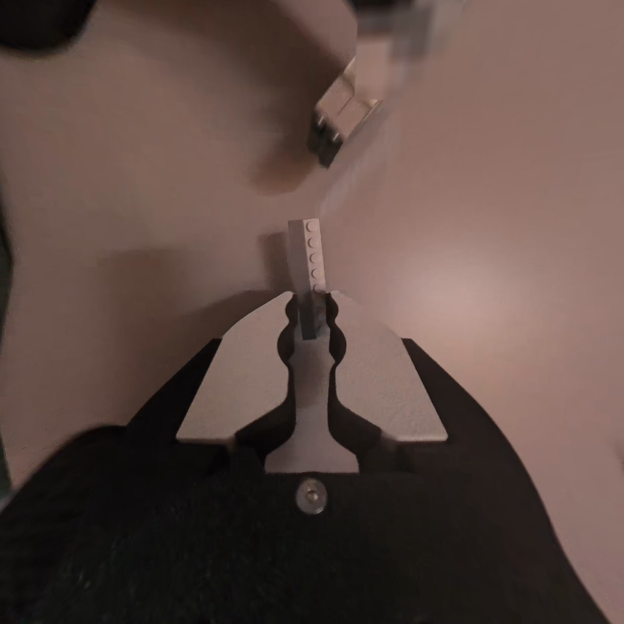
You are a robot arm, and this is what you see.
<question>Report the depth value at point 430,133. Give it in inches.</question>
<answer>7 in</answer>
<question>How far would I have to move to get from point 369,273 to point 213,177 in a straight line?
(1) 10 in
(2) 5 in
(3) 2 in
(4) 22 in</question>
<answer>2</answer>
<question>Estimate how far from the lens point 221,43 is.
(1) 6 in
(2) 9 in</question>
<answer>1</answer>
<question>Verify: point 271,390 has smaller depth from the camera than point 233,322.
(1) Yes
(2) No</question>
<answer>1</answer>
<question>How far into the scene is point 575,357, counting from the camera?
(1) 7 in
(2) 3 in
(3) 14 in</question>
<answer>1</answer>
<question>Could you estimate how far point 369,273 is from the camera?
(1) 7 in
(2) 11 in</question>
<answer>1</answer>
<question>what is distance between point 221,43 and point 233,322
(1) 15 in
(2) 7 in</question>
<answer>2</answer>
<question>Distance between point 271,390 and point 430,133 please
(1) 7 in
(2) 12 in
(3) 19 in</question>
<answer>1</answer>
